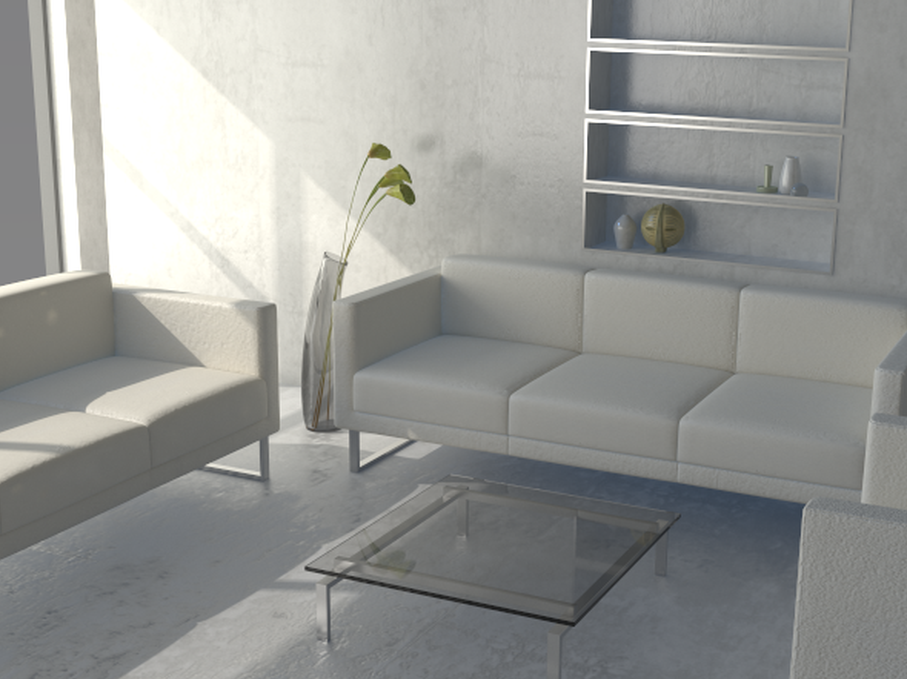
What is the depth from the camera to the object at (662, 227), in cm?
499.2
